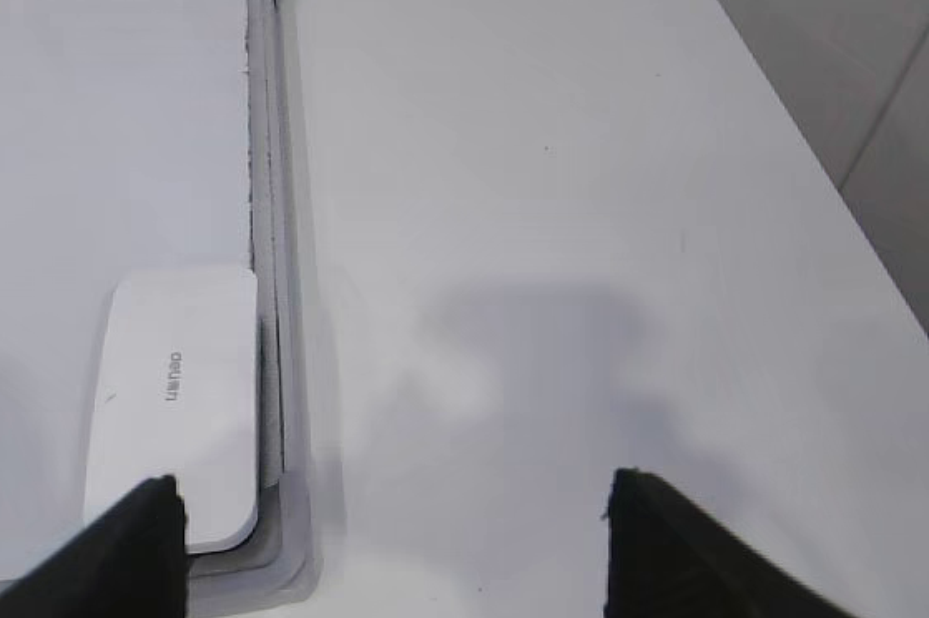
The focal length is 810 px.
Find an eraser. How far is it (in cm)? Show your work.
Pixel: (178, 406)
Opposite edges: (94, 402), (258, 412)
Size in pixels = √((258 - 94)² + (412 - 402)²) = 164 px
True size ≈ 5.8 cm
Distance from the camera = focal length · true size / size in pixels = 810 · 5.8 / 164 = 28.6 cm
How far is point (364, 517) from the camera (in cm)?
31.6
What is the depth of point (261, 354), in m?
0.35
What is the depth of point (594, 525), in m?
0.31
